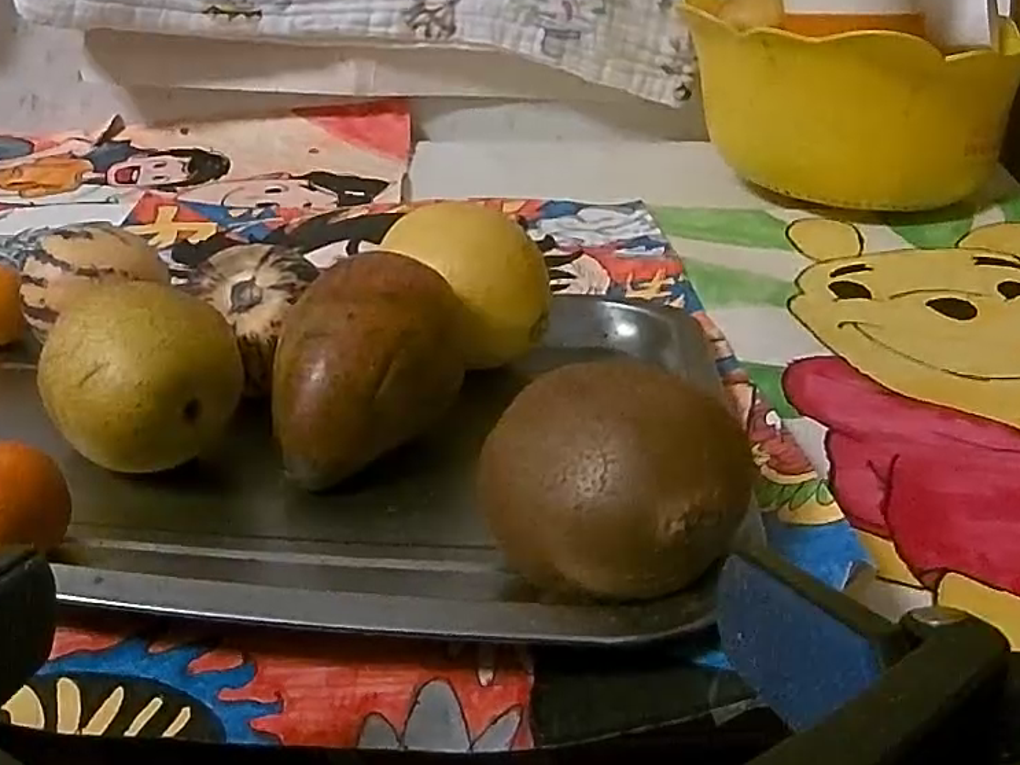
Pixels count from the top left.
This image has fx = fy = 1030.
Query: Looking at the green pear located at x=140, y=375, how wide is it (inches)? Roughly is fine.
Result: 2in
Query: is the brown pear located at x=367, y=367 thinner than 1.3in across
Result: no
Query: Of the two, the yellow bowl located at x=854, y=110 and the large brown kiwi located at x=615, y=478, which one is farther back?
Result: the yellow bowl
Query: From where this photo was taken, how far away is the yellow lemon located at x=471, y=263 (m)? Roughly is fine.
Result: 0.33m
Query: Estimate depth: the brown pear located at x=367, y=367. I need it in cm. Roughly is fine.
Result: 27cm
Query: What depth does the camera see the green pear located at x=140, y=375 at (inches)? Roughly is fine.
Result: 10in
